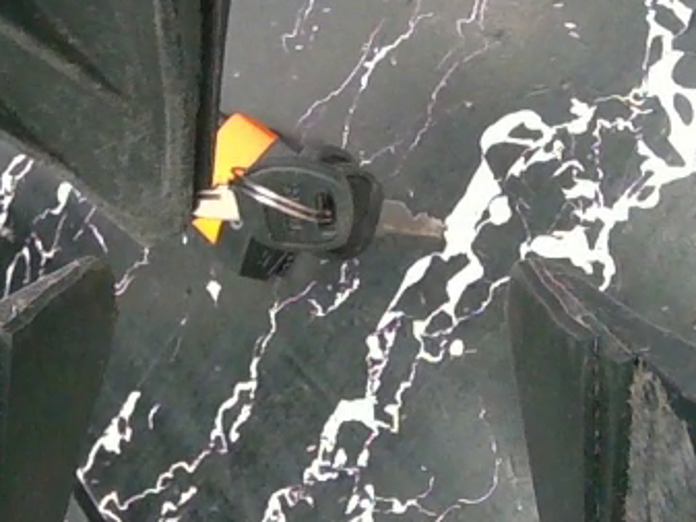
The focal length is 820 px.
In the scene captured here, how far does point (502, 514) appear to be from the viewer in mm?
236

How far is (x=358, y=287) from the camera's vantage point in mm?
268

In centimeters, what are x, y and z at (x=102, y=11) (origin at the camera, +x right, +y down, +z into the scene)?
(-4.0, -4.1, 12.9)

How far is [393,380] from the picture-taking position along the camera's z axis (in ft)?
0.85

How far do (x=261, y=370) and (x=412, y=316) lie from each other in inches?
2.40

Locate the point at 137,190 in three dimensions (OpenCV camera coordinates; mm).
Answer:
(-42, -14, 161)

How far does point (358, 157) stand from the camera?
273 mm

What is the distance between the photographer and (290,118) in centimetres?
29.0

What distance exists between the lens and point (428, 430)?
25.0 cm

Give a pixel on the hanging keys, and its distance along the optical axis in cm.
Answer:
(310, 205), 16.4 cm

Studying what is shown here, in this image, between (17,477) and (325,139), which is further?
(325,139)

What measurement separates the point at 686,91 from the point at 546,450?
0.14 metres

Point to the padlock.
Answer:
(228, 147)

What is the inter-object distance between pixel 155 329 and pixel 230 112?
87mm

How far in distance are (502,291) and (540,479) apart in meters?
0.12

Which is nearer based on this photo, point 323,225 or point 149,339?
point 323,225

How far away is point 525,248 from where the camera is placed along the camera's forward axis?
0.784ft

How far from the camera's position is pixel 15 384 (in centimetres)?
10.4

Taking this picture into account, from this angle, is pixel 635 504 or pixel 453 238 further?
pixel 453 238
